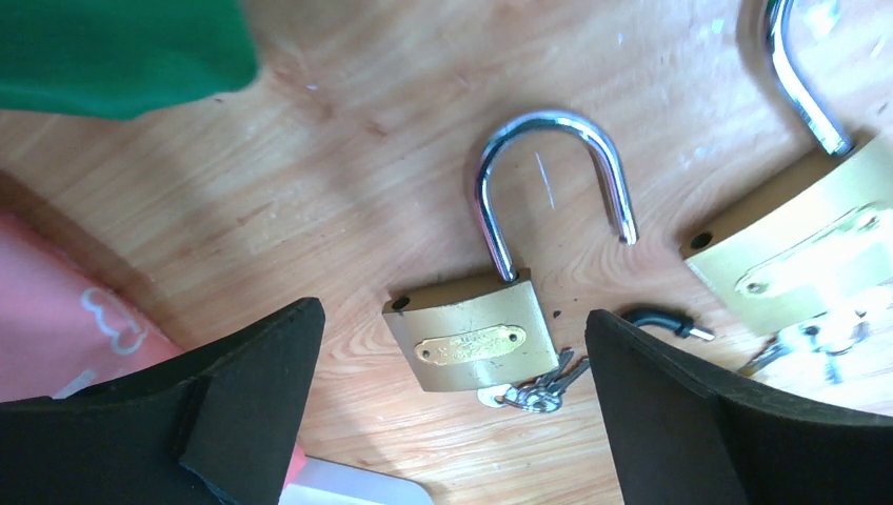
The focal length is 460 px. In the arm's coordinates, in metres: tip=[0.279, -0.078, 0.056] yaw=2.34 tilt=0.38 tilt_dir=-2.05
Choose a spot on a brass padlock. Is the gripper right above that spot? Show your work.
Brass padlock: at (467, 323)
Going straight down, the gripper lands at: (468, 248)
Gap right in the image ≈ 0.002 m
Gap up in the image ≈ -0.027 m
Image right, in the arm's axes = (cos(yaw), sin(yaw)) = (cos(2.34), sin(2.34)) = (-0.696, 0.718)
Image up, in the arm's axes = (-sin(yaw), cos(yaw)) = (-0.718, -0.696)
Move = gap right × image right + gap up × image up = 0.002 × (-0.696, 0.718) + (-0.027) × (-0.718, -0.696) = (0.018, 0.020) m
New position = tip + move = (0.279, -0.078) + (0.018, 0.020) = (0.297, -0.058) m
Length of the move = √(0.018² + 0.020²) = 0.027 m
Lined up (within 0.02 m)? 0.027 ≥ 0.02, so no
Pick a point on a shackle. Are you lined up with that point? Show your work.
Shackle: at (566, 121)
Going straight down, the gripper lands at: (468, 248)
Gap right in the image ≈ 0.033 m
Gap up in the image ≈ 0.054 m
Image right, in the arm's axes = (cos(yaw), sin(yaw)) = (cos(2.34), sin(2.34)) = (-0.696, 0.718)
Image up, in the arm's axes = (-sin(yaw), cos(yaw)) = (-0.718, -0.696)
Move = gap right × image right + gap up × image up = 0.033 × (-0.696, 0.718) + 0.054 × (-0.718, -0.696) = (-0.062, -0.014) m
New position = tip + move = (0.279, -0.078) + (-0.062, -0.014) = (0.217, -0.092) m
Length of the move = √((-0.062)² + (-0.014)²) = 0.064 m
Lined up (within 0.02 m)? 0.064 ≥ 0.02, so no
